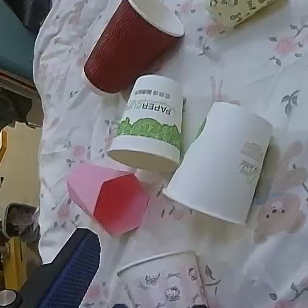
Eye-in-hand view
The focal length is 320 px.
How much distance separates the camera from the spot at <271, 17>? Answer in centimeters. Maybe 27.6 cm.
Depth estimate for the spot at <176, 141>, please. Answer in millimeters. 299 mm.
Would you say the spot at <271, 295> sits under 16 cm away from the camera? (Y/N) N
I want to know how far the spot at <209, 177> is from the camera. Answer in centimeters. Looks like 21.9 cm.
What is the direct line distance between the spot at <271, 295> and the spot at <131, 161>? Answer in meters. That's roughly 0.183 m.
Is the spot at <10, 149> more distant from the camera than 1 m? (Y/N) Y
